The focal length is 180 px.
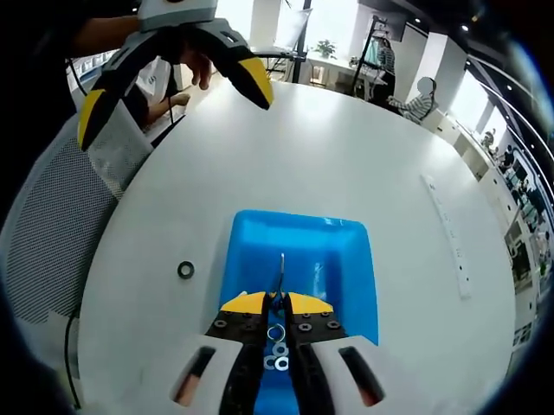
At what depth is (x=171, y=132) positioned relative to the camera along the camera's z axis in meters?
0.311

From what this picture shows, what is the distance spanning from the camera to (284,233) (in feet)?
0.566

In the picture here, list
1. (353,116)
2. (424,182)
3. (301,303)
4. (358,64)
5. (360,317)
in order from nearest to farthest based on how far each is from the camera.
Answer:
1. (301,303)
2. (360,317)
3. (424,182)
4. (353,116)
5. (358,64)

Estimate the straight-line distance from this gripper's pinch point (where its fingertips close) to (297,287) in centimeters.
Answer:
5.0

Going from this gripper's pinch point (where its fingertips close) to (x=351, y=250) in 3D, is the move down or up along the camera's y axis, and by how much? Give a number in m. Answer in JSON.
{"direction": "up", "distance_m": 0.023}

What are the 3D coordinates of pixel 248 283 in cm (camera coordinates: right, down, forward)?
(-2.9, 7.0, 16.8)

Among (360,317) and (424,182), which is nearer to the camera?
(360,317)

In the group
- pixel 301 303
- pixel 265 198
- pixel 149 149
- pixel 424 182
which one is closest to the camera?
pixel 301 303

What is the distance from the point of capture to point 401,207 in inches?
10.28

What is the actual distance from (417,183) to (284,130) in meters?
0.310

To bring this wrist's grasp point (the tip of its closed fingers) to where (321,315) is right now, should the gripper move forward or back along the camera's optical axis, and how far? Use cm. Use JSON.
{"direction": "back", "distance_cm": 4.6}

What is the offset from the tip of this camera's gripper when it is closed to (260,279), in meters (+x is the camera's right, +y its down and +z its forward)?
(-0.021, 0.006, 0.047)

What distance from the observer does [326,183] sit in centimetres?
26.5

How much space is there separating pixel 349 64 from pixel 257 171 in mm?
2362

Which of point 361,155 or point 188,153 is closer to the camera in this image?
point 188,153

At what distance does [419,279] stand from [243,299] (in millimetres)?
239

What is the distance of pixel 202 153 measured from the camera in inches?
10.84

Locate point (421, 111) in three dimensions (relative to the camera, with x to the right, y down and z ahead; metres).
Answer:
(1.518, -1.068, 1.282)

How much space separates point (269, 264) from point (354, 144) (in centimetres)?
31.1

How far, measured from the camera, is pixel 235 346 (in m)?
0.051

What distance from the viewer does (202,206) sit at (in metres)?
0.216

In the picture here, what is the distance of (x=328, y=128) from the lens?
37.5 cm

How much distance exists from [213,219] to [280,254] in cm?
8.9

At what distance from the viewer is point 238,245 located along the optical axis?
14.0 centimetres

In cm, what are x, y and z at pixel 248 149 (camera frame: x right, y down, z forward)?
(-5.0, -10.4, 29.2)

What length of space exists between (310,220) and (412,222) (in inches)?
8.30

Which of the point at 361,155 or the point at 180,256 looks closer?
the point at 180,256
